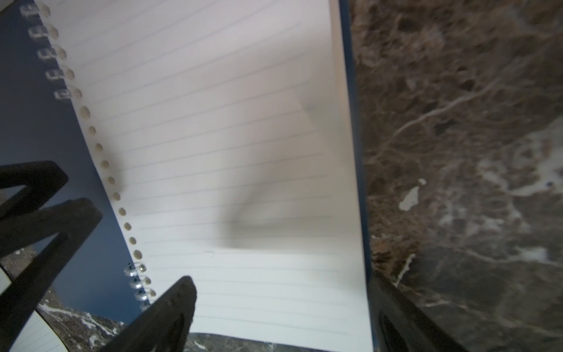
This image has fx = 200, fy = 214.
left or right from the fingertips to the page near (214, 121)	left
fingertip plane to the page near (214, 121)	33 millimeters
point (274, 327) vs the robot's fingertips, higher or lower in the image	lower
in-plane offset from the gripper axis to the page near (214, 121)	33 millimeters left, then 67 millimeters up
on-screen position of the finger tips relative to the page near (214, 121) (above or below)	below
